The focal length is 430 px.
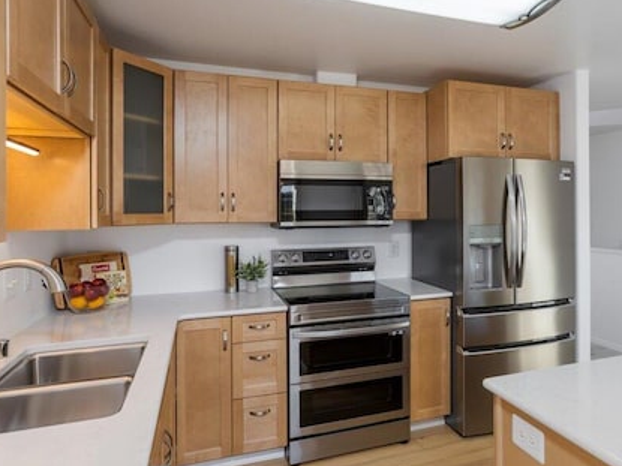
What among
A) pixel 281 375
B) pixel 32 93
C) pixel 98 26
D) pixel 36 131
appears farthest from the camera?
pixel 281 375

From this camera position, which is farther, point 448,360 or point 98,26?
point 448,360

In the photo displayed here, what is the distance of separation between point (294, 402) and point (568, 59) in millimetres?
2691

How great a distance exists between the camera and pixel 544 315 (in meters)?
2.72

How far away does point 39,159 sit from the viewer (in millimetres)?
1926

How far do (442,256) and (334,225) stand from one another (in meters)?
0.75

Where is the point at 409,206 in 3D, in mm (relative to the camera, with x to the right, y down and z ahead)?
(692, -189, 2906)

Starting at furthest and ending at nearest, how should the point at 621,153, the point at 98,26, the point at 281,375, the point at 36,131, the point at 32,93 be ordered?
the point at 621,153
the point at 281,375
the point at 98,26
the point at 36,131
the point at 32,93

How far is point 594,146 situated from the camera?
5044 millimetres

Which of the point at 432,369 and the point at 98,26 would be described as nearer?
the point at 98,26

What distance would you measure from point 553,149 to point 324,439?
8.11 ft

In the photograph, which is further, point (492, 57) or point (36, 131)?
point (492, 57)

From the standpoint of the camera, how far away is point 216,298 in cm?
271

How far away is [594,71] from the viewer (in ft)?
9.04

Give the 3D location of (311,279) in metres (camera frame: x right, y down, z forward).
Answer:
(0.01, 0.32, 3.00)

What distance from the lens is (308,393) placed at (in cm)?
249

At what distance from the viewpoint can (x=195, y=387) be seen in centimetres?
240

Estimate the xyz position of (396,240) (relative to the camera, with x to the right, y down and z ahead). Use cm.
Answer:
(66, 5, 322)

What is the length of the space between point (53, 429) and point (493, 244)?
7.76 feet

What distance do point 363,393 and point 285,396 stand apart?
18.2 inches

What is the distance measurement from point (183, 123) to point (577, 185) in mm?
2630

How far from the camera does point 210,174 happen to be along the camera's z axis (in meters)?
2.63

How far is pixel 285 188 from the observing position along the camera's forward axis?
8.63 ft
